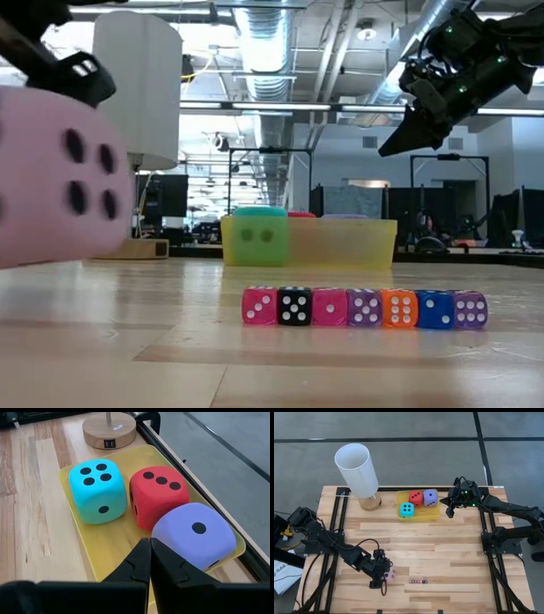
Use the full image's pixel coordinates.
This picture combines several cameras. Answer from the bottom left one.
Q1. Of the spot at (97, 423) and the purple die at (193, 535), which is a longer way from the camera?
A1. The spot at (97, 423).

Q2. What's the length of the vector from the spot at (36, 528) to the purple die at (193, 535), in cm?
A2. 26.1cm.

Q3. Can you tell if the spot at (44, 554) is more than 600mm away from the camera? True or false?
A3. False.

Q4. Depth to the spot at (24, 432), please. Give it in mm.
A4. 504mm.

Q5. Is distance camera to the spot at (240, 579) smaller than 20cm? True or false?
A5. False.

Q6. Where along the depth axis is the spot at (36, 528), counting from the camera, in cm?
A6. 31.5cm.

